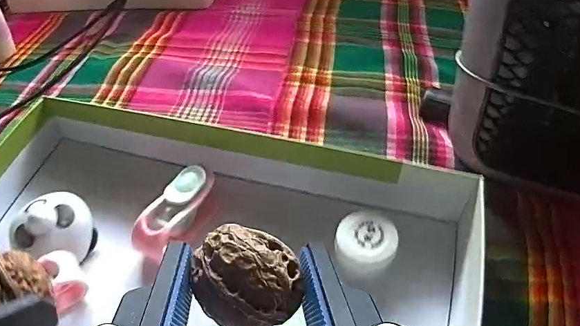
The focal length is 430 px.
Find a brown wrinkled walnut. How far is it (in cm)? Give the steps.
Pixel: (246, 277)
Edge pixels: (201, 244), (290, 315)
Span in the image = √((290 - 201)² + (315 - 244)²) = 114 px
Physical span ≈ 3.0 cm
Distance from the camera = focal length · physical span / span in the image = 430 · 3.0 / 114 = 11.3 cm
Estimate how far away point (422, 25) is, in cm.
32.0
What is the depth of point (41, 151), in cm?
23.9
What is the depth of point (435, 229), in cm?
18.4
